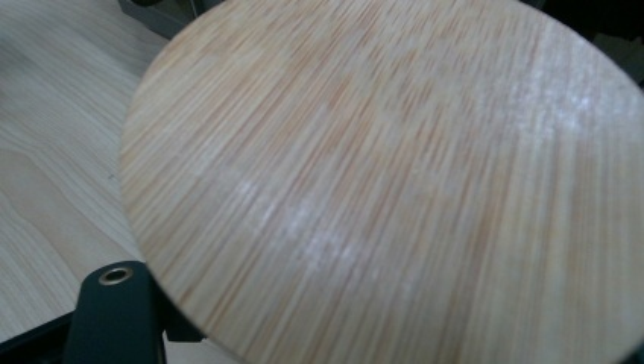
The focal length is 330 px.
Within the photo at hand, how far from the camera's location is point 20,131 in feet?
0.67

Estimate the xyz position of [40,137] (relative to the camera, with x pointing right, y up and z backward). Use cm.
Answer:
(-17.1, 2.7, -19.9)

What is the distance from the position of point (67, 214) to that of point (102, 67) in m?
0.13

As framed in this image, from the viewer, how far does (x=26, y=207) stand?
170 mm

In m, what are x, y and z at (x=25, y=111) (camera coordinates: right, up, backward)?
(-0.193, 0.046, -0.214)

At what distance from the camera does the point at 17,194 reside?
17.5 cm

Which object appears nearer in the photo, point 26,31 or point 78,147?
point 78,147

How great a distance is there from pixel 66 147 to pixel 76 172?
0.90 inches

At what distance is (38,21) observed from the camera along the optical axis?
281 mm

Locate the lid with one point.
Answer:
(380, 182)

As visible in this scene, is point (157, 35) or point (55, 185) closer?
point (55, 185)

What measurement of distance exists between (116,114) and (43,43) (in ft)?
0.42

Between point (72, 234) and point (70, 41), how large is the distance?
187 mm

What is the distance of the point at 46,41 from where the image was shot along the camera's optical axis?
0.26 m

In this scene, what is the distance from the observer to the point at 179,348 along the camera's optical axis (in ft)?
0.44

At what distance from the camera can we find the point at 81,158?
188mm

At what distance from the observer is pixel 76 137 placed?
0.651 ft
